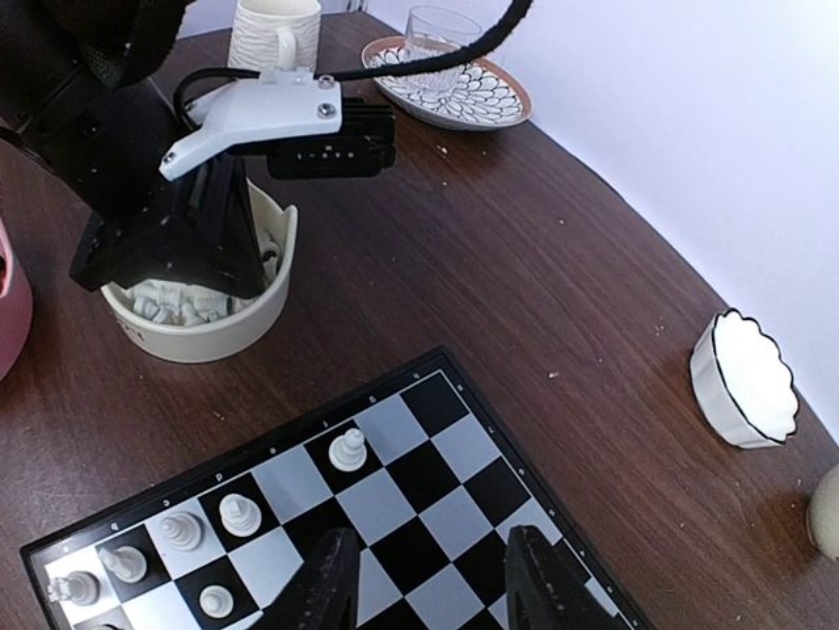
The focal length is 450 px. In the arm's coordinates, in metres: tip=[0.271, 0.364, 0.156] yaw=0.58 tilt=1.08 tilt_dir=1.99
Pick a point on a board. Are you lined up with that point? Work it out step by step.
Board: at (438, 495)
Where the gripper would land if lowered straight down: (360, 574)
Gap right in the image ~ 0.041 m
Gap up in the image ~ 0.044 m
Image right, in the arm's axes = (cos(yaw), sin(yaw)) = (cos(0.58), sin(0.58)) = (0.836, 0.548)
Image up, in the arm's axes = (-sin(yaw), cos(yaw)) = (-0.548, 0.836)
Move = gap right * image right + gap up * image up = 0.041 * (0.836, 0.548) + 0.044 * (-0.548, 0.836) = (0.010, 0.059) m
New position = tip + move = (0.271, 0.364) + (0.010, 0.059) = (0.281, 0.423) m
Length of the move = sqrt(0.010**2 + 0.059**2) = 0.060 m
Lined up (within 0.02 m)? 0.060 >= 0.02, so no
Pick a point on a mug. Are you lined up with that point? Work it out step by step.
Mug: at (275, 32)
Where the gripper would land if lowered straight down: (360, 574)
Gap right in the image ~ -0.135 m
Gap up in the image ~ 0.425 m
Image right, in the arm's axes = (cos(yaw), sin(yaw)) = (cos(0.58), sin(0.58)) = (0.836, 0.548)
Image up, in the arm's axes = (-sin(yaw), cos(yaw)) = (-0.548, 0.836)
Move = gap right * image right + gap up * image up = -0.135 * (0.836, 0.548) + 0.425 * (-0.548, 0.836) = (-0.346, 0.281) m
New position = tip + move = (0.271, 0.364) + (-0.346, 0.281) = (-0.075, 0.645) m
Length of the move = sqrt((-0.346)**2 + 0.281**2) = 0.446 m
Lined up (within 0.02 m)? 0.446 >= 0.02, so no
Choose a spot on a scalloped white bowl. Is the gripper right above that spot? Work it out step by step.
Scalloped white bowl: at (741, 377)
Where the gripper would land if lowered straight down: (360, 574)
Gap right in the image ~ 0.370 m
Gap up in the image ~ 0.154 m
Image right, in the arm's axes = (cos(yaw), sin(yaw)) = (cos(0.58), sin(0.58)) = (0.836, 0.548)
Image up, in the arm's axes = (-sin(yaw), cos(yaw)) = (-0.548, 0.836)
Move = gap right * image right + gap up * image up = 0.370 * (0.836, 0.548) + 0.154 * (-0.548, 0.836) = (0.225, 0.332) m
New position = tip + move = (0.271, 0.364) + (0.225, 0.332) = (0.496, 0.696) m
Length of the move = sqrt(0.225**2 + 0.332**2) = 0.401 m
Lined up (within 0.02 m)? 0.401 >= 0.02, so no
